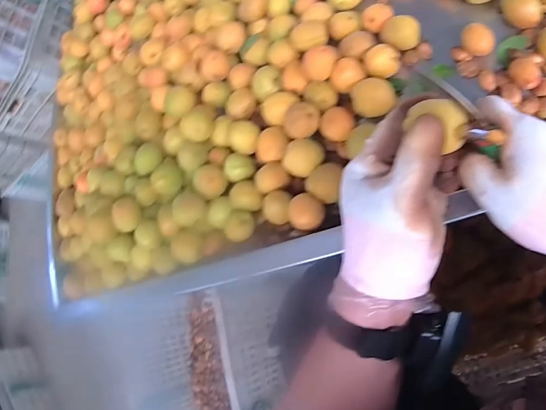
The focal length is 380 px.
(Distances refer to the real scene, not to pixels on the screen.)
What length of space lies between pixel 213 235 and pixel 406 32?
1.063 ft

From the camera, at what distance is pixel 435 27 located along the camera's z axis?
0.448 m

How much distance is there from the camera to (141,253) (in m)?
0.479

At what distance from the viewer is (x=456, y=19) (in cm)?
41.5

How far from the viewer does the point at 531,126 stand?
19.1 centimetres

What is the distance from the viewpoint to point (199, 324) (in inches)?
37.77

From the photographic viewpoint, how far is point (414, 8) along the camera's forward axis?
0.430 m

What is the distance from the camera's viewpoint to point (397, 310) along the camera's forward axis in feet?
0.783

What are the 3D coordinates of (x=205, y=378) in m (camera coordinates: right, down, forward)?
(-0.197, 0.436, 0.887)

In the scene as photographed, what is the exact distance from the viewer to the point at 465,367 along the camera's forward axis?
0.542 metres

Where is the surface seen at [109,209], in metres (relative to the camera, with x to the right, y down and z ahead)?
(-0.226, 0.005, 0.476)

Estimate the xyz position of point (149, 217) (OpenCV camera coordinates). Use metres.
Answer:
(-0.171, 0.016, 0.493)

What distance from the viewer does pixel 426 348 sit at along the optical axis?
0.239 meters
